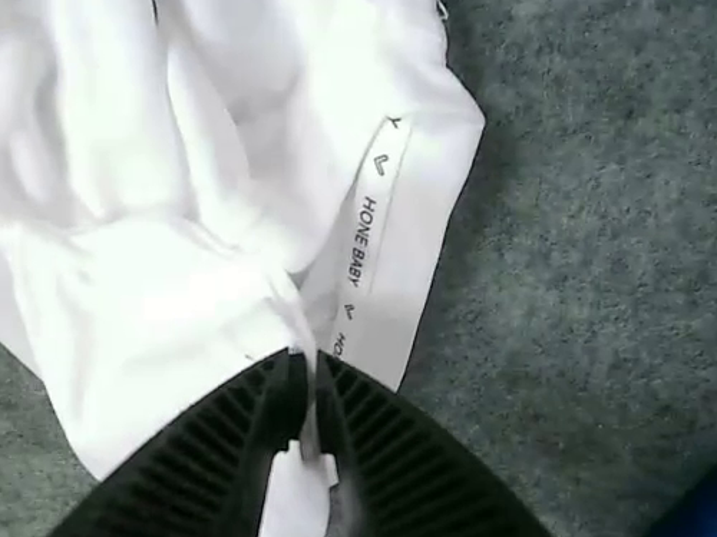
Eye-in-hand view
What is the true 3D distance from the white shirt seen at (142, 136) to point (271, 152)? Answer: 1.3in
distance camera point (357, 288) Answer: 7.0in
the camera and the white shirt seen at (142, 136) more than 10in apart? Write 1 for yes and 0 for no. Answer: 0
